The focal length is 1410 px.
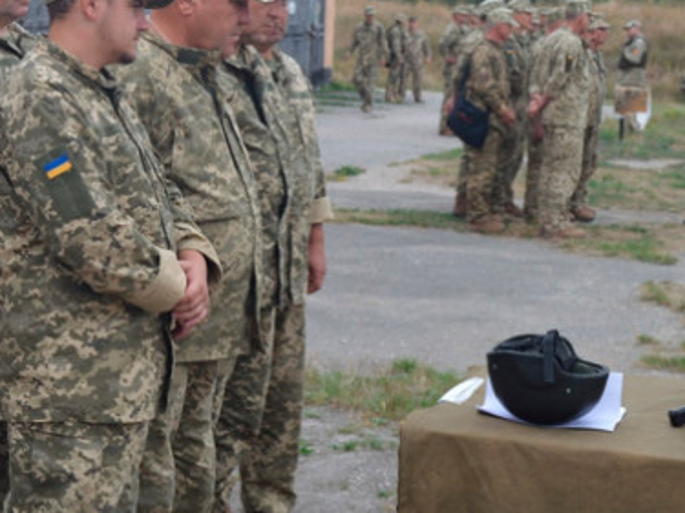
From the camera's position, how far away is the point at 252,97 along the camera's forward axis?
5.19 meters

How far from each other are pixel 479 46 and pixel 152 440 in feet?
31.2

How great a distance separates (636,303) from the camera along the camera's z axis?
1050cm

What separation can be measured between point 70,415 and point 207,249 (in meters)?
0.66

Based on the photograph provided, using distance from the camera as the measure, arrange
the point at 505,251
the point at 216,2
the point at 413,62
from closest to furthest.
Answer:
the point at 216,2 → the point at 505,251 → the point at 413,62

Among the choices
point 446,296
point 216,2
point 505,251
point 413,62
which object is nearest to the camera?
point 216,2

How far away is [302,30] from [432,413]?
71.9 ft

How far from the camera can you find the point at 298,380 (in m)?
5.56

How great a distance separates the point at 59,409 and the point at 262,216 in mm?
1568

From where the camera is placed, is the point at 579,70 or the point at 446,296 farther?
the point at 579,70

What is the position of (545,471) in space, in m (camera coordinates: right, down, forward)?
(0.58, 0.61, 4.08)

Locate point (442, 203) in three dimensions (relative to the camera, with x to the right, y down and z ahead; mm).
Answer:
(1062, -562, 15019)

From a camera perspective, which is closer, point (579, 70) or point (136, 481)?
point (136, 481)

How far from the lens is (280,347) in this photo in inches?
216

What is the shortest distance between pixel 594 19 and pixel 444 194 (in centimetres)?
263

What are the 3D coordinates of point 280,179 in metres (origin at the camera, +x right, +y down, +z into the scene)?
(-0.23, -0.28, 5.18)

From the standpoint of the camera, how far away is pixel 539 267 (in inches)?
464

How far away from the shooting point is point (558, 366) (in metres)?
4.13

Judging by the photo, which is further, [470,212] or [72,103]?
[470,212]

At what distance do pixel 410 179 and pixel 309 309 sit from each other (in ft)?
23.7

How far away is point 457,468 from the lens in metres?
4.18

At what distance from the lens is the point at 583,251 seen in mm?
12573

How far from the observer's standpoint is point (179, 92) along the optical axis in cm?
462
